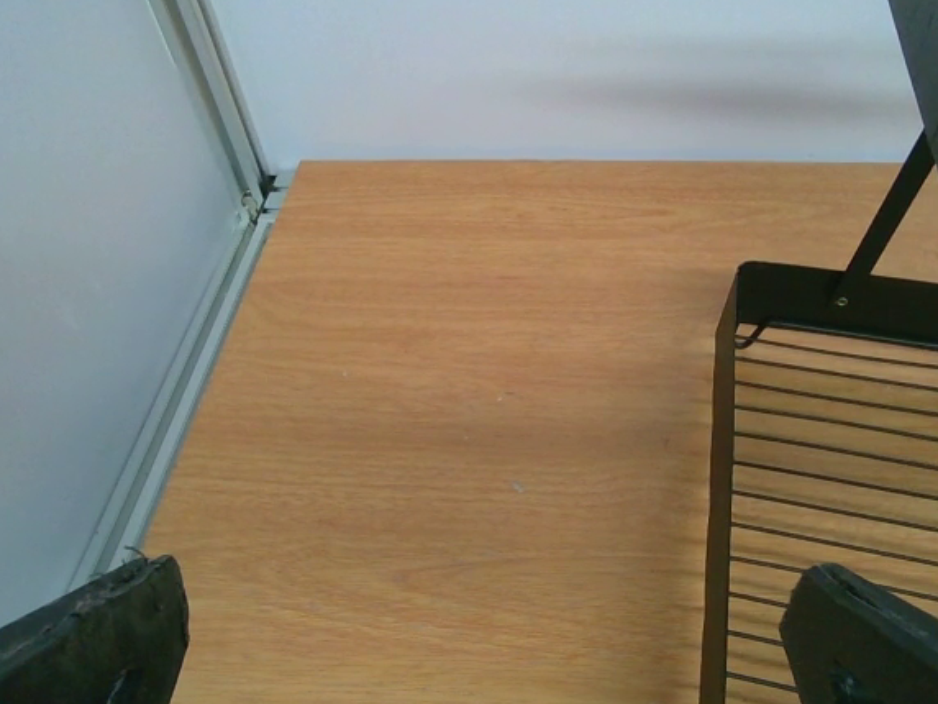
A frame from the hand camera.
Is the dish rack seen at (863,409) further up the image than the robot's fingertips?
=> Yes.
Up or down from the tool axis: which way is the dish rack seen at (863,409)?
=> Down.
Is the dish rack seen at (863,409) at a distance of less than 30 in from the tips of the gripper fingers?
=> Yes.
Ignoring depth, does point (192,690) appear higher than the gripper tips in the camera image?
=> No.
